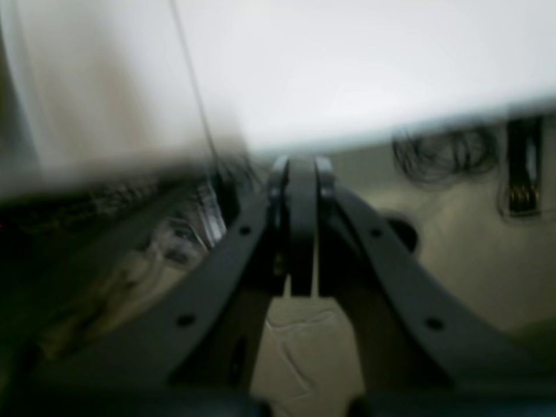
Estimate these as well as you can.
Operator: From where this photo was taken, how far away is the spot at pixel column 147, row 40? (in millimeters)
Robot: 174 millimetres
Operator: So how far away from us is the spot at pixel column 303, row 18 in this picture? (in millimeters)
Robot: 170 millimetres
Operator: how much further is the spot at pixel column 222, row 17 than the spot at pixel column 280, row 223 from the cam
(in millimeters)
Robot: 77 millimetres
